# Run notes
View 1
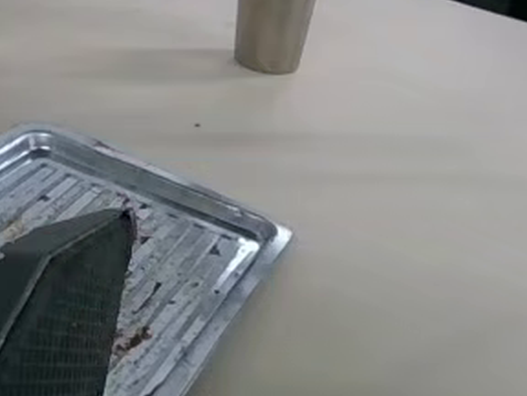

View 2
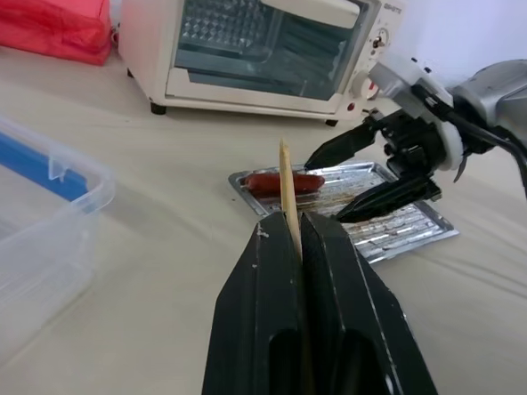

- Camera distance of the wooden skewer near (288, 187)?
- 11.5 cm
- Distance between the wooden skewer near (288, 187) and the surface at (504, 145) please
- 24.8 cm
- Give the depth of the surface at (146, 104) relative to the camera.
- 44.8 cm
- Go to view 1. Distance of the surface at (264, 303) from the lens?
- 28.6 cm
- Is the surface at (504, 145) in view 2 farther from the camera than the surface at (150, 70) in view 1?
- Nope
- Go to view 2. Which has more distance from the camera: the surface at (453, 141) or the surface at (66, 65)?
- The surface at (66, 65)
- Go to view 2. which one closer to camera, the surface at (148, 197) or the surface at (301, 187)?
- The surface at (148, 197)
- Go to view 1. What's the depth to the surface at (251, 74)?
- 49.3 cm
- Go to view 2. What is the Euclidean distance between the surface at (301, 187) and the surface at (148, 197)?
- 14.3 cm
